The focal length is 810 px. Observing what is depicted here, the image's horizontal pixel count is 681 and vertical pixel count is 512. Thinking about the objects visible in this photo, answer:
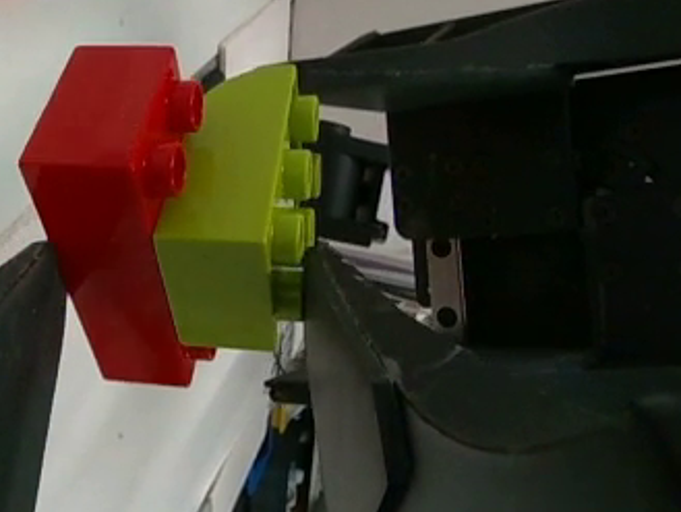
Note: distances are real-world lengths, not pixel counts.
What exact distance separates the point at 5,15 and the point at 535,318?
25.6cm

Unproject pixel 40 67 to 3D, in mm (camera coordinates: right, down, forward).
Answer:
(-146, -92, 374)

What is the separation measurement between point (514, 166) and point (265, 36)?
54.2 centimetres

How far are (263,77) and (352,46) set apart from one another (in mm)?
48

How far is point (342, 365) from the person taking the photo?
4.11 inches

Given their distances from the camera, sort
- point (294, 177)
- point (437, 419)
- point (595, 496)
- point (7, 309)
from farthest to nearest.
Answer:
point (294, 177) → point (7, 309) → point (437, 419) → point (595, 496)

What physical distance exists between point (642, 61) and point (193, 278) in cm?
12.1

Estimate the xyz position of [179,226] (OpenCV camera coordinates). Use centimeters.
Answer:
(-2.7, -0.5, 13.3)

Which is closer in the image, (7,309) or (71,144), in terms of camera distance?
(7,309)

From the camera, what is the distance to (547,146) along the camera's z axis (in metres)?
0.219

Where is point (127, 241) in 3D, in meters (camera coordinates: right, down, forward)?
(-0.036, -0.002, 0.134)

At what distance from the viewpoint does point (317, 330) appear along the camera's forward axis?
127mm

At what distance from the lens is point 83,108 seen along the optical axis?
0.427 feet

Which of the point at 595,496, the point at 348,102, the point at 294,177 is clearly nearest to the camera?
the point at 595,496

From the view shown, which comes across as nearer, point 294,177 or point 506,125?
point 294,177

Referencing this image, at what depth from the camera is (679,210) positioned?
206mm

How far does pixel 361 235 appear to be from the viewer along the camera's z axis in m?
0.509

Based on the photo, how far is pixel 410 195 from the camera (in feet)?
0.777

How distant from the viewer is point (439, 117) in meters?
0.231

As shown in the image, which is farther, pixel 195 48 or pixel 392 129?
pixel 195 48

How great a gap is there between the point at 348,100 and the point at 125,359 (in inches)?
3.35

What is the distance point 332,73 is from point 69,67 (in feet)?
0.197

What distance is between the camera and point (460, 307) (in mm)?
237
